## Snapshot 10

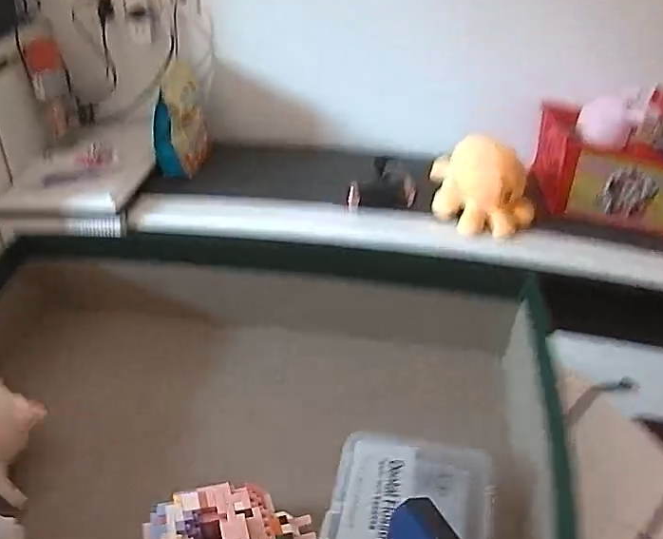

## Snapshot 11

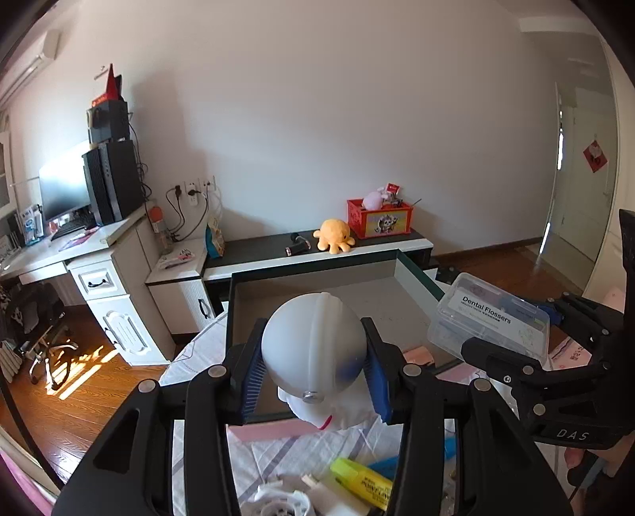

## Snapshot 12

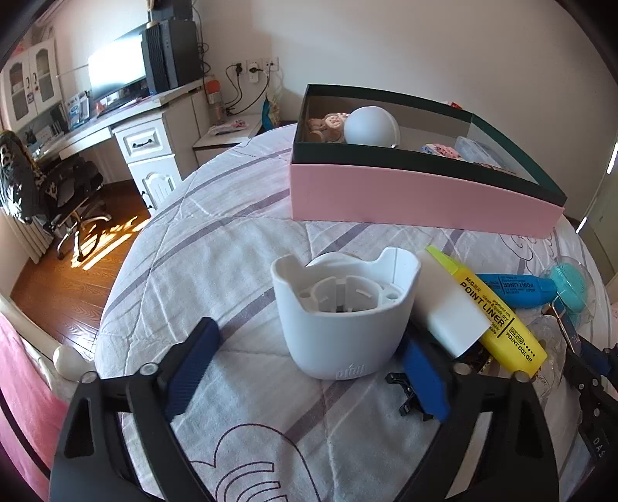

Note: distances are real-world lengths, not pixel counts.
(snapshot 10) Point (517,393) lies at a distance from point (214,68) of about 45.5 inches.
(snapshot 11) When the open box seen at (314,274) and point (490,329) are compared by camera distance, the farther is the open box seen at (314,274).
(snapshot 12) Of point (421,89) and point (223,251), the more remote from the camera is point (421,89).
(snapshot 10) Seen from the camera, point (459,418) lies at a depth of 10.7 inches.
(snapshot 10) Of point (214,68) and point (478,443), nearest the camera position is point (478,443).
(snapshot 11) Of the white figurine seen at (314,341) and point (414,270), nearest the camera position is the white figurine seen at (314,341).
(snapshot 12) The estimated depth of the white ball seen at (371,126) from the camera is 5.8 inches.
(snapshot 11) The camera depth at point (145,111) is 35.7 inches.
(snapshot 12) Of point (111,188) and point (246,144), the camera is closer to point (246,144).
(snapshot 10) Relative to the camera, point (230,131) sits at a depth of 52.6 inches.
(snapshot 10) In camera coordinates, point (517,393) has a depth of 10.6 inches.
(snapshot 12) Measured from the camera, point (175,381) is 2.5 inches away.
